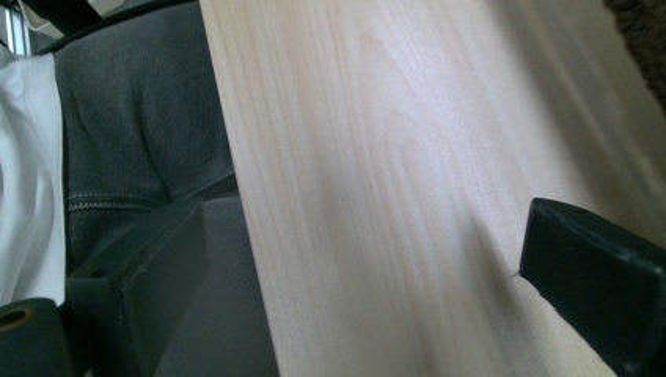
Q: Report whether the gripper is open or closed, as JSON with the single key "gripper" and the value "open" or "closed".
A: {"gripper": "open"}
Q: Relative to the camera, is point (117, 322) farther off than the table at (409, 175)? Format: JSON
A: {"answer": false}
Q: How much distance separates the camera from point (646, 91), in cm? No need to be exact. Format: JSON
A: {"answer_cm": 12}
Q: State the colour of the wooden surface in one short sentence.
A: The wooden surface is light beige.
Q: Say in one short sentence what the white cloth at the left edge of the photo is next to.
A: The white cloth is next to dark grey fabric.
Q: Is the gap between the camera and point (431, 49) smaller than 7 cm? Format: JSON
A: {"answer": false}
